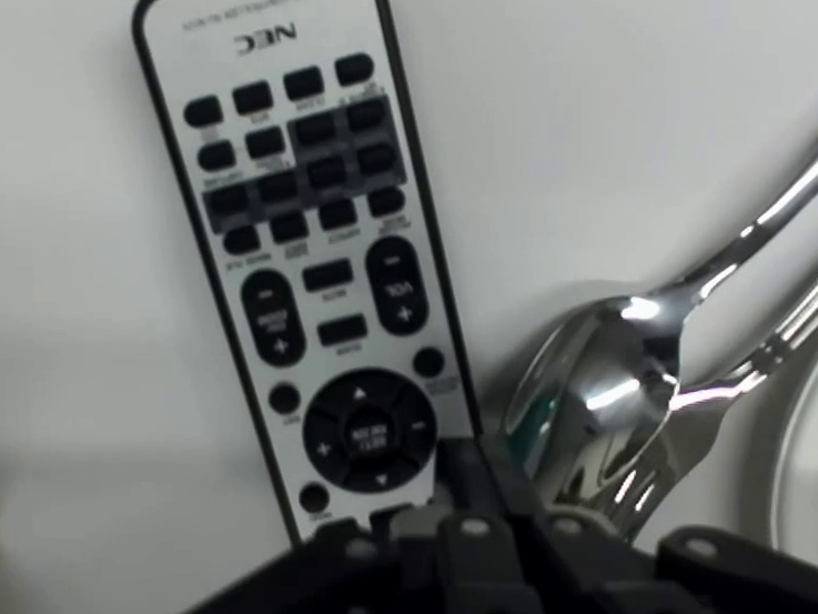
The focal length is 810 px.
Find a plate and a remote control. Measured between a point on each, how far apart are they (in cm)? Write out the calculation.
Plate: pixel (799, 444), depth ≈ 19.7 cm
Remote control: pixel (327, 255), depth ≈ 17.5 cm
Gap in the image plane ≈ 12.1 cm
Depth gap = 19.7 − 17.5 = 2.2 cm
Distance = √(gap in the image plane² + depth gap²) = √(12.1² + 2.2²) = 12.3 cm
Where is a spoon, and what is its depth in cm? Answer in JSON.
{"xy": [594, 390], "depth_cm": 19.0}
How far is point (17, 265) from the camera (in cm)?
19.4
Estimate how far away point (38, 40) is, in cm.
17.8
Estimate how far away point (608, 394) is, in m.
0.19
